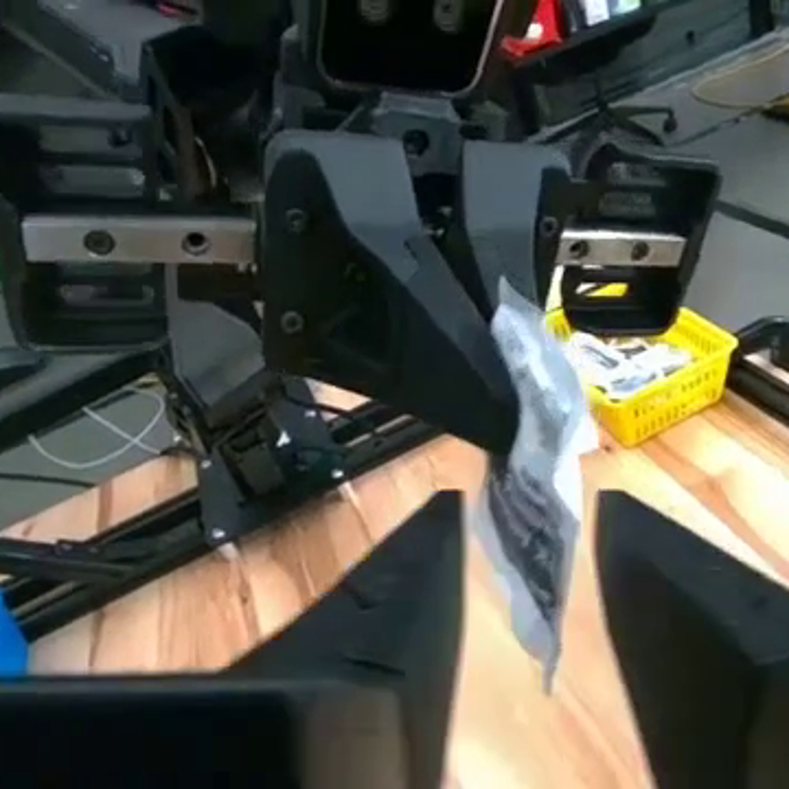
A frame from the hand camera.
Operator: Determine the axial distance between the fingertips and the small flat white paper packet. Report lengths in meters.
Robot: about 0.008 m
